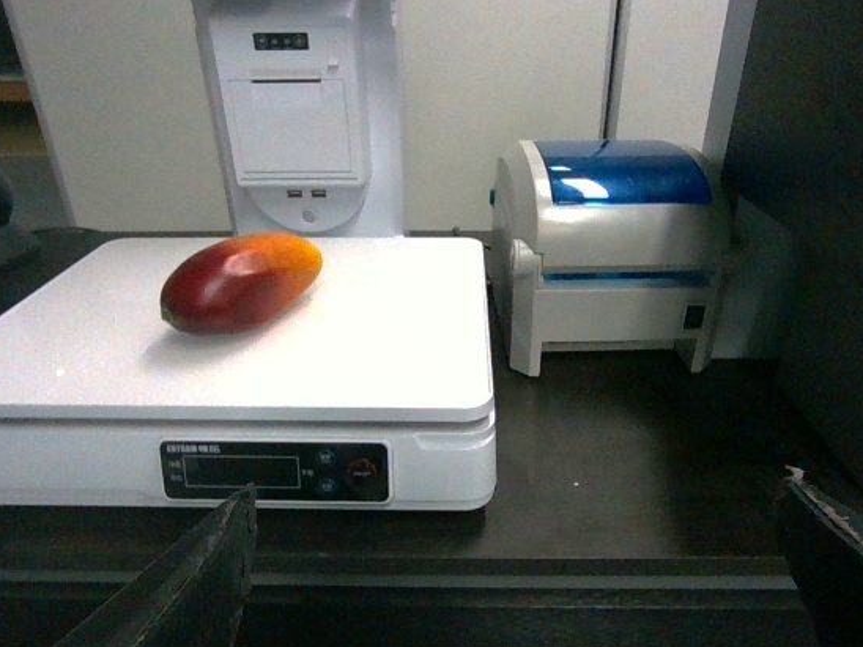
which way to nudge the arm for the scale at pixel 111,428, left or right left
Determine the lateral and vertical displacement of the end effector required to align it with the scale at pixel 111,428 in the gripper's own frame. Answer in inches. 8 in to the left and 6 in down
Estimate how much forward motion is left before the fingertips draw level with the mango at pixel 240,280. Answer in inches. 11 in
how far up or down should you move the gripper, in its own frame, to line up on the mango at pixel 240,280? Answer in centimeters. 8 cm down
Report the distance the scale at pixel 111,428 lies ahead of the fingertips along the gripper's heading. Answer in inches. 8 in
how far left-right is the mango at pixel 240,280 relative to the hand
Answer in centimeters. 14 cm to the left
